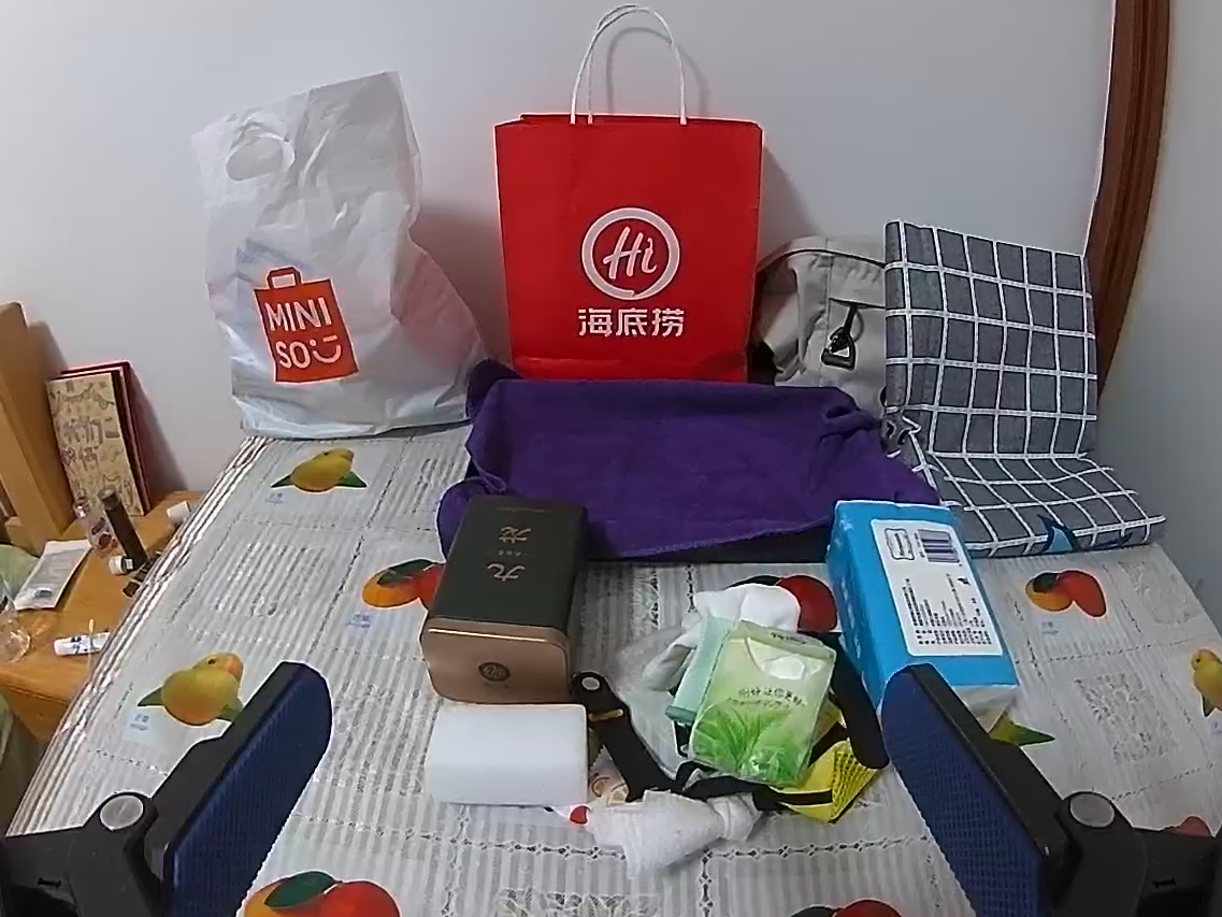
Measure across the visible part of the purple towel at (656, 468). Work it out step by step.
Physical size: about 37.3 cm
Edge pixels: (469, 454), (932, 490)
Size in pixels = sqrt((932 - 469)^2 + (490 - 454)^2) = 464 px
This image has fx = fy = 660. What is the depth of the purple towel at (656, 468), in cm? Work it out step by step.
Distance = focal length * physical size / size in pixels = 660 * 37.3 / 464 = 53.1 cm
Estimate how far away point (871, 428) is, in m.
0.56
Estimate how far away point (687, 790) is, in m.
0.30
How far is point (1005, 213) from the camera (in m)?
0.64
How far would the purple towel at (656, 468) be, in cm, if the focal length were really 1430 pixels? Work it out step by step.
Distance = focal length * physical size / size in pixels = 1430 * 37.3 / 464 = 115.0 cm
